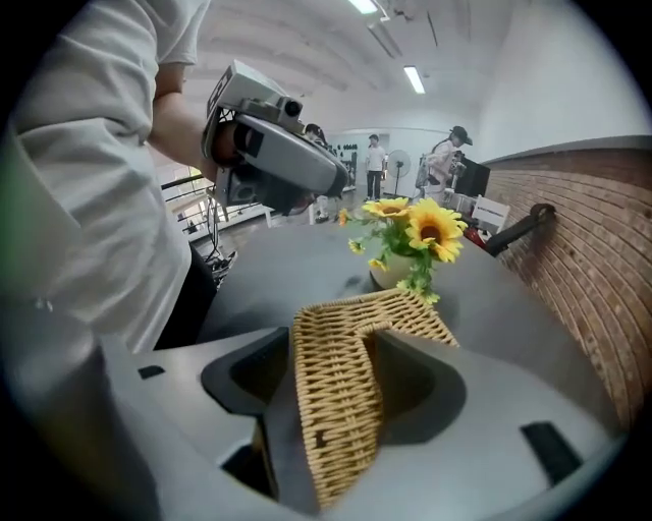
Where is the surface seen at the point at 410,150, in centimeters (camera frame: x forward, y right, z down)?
(364.9, 235.3, -308.8)

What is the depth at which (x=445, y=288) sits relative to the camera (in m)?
0.27

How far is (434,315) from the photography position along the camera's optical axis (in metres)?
0.12

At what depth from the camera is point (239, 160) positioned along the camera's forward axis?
131 mm

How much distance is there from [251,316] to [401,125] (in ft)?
18.13

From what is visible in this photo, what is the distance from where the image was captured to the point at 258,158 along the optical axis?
0.320 feet

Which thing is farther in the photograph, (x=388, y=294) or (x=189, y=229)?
(x=189, y=229)

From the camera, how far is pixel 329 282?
0.30 metres

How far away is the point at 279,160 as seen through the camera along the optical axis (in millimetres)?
93

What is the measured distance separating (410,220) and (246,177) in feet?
0.72

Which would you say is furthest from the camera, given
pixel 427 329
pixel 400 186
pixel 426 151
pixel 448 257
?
pixel 400 186

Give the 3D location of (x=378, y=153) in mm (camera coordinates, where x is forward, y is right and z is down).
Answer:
(3685, 1361, -2851)

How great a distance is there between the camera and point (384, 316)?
0.416 ft

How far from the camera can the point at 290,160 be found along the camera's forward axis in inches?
3.56

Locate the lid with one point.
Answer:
(337, 407)

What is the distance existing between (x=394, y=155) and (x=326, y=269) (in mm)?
5090

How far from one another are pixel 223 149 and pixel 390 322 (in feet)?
0.74

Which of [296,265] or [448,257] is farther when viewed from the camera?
[296,265]
